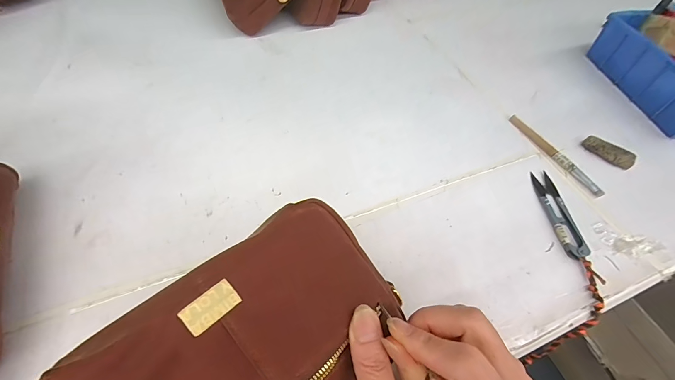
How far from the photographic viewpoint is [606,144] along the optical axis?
0.38 metres

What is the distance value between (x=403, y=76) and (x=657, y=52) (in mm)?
316

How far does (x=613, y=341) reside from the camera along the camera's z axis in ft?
2.35

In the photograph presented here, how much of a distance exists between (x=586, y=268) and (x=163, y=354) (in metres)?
0.34

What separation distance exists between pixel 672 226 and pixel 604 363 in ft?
1.94

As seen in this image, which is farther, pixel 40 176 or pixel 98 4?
pixel 98 4

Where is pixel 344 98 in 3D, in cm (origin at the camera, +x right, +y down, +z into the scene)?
(0.9, -11.5, 41.8)

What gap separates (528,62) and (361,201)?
35.6 cm

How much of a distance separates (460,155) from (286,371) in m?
0.29

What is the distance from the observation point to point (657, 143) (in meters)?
0.40

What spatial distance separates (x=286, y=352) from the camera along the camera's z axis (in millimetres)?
178

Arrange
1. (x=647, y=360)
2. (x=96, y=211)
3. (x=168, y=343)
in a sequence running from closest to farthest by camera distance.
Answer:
(x=168, y=343)
(x=96, y=211)
(x=647, y=360)

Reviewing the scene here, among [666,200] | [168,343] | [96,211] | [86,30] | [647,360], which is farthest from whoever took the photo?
[647,360]

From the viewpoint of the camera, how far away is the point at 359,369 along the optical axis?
0.19 meters

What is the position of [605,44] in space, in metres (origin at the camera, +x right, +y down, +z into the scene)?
(0.389, -0.211, 0.481)

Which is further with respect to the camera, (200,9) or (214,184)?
(200,9)

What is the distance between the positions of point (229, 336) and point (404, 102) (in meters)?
0.34

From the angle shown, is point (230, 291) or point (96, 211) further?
point (96, 211)

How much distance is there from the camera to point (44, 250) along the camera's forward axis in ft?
0.93

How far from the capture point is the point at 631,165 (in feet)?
1.21

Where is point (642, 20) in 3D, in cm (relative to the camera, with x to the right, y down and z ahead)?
(41.9, -23.3, 45.7)

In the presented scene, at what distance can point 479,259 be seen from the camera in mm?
301

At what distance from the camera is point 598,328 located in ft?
2.40
